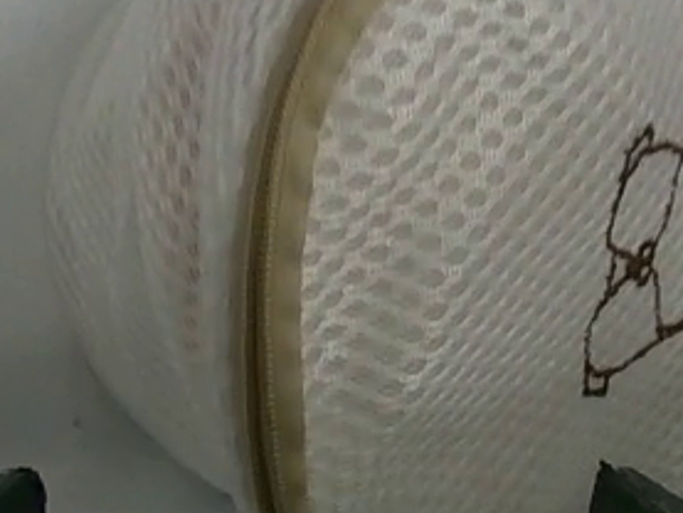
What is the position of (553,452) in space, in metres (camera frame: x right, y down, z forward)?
(0.039, 0.036, 0.174)

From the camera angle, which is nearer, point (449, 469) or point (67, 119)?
point (449, 469)

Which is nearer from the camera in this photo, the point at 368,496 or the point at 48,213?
the point at 368,496

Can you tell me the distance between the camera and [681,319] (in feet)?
0.611

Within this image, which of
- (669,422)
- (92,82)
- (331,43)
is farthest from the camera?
(92,82)

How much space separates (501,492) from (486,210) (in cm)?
5.3

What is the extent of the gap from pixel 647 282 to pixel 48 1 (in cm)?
16.3

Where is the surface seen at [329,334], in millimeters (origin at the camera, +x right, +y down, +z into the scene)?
(-2, 12, 141)

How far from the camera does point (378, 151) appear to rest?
0.138 meters

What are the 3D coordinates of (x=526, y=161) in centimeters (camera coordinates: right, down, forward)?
(2.9, -1.5, 15.3)

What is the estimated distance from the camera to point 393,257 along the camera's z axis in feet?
0.471

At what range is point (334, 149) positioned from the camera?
5.33 inches

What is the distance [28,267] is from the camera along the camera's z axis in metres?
0.242

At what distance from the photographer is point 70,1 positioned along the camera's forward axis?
0.824ft

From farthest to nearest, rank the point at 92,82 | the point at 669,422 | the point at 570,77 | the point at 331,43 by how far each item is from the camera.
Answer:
the point at 92,82 > the point at 669,422 > the point at 570,77 > the point at 331,43

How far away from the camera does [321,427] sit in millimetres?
144

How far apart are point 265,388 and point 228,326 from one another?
11mm

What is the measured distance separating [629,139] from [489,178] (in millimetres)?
33

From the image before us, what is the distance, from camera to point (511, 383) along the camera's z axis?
16.3 cm

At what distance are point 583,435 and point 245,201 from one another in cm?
8.2

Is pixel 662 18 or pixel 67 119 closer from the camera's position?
pixel 662 18

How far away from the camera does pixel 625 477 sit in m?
0.135

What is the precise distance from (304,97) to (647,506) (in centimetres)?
7.1
